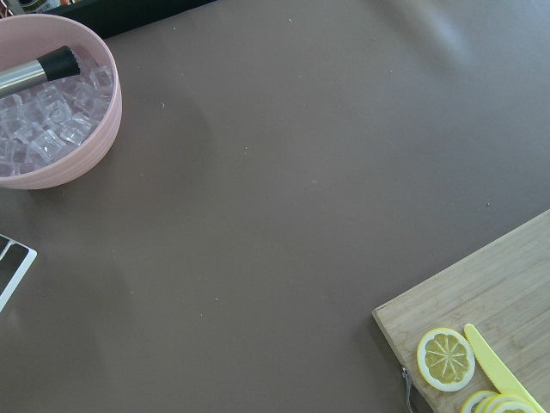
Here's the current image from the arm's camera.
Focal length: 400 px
In this image, the spot at (x=235, y=136) is behind the spot at (x=329, y=367) by roughly 9 cm.
The spot at (x=58, y=237) and the spot at (x=517, y=391) differ in depth, and the closer of them is the spot at (x=517, y=391).
A straight line from the spot at (x=235, y=136) to the spot at (x=517, y=391) would be 40 cm long.
The spot at (x=6, y=31) appears at a camera distance of 43 cm.
The direct distance between the spot at (x=329, y=367) and the spot at (x=311, y=76) works out to 36 cm.
From the lens, the spot at (x=404, y=230) is about 46 cm away.
In this image, the depth of the spot at (x=311, y=76) is roughly 53 cm.
